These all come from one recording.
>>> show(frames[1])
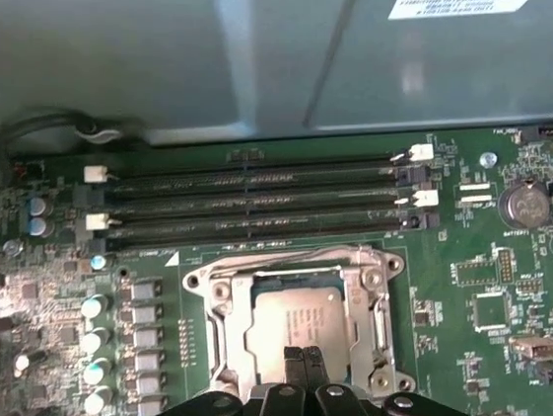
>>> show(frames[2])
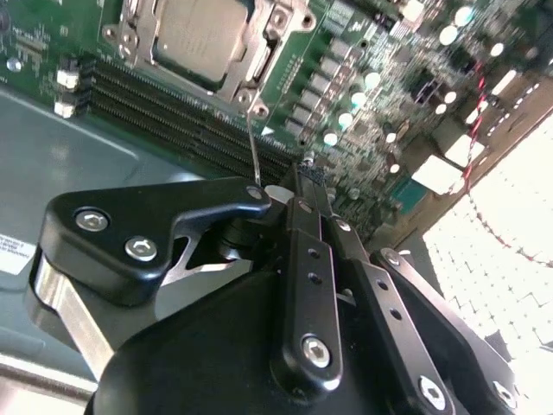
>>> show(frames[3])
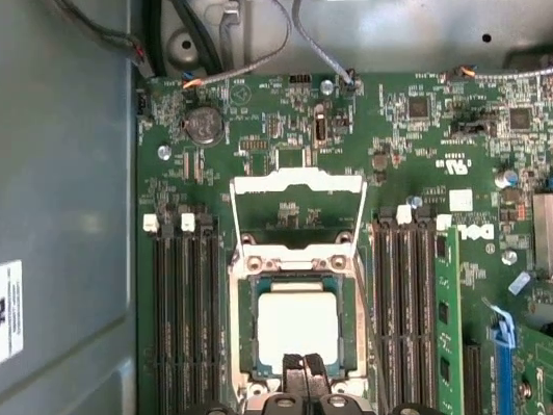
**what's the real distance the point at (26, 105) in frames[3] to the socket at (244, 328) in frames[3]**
15.5 centimetres

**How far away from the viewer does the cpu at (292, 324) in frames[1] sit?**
17.3 centimetres

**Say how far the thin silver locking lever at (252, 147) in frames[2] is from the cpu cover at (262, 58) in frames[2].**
5.4 centimetres

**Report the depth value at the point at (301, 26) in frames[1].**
9.2 centimetres

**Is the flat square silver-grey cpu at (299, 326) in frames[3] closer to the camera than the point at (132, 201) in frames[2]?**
no

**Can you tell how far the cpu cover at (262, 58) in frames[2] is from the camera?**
18.5 centimetres

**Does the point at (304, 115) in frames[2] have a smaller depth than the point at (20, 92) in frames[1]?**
no

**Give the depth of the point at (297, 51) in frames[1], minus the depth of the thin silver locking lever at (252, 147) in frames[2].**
-11.4 centimetres

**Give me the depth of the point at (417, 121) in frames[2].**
20.2 centimetres

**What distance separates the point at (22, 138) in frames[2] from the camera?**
19.5 centimetres

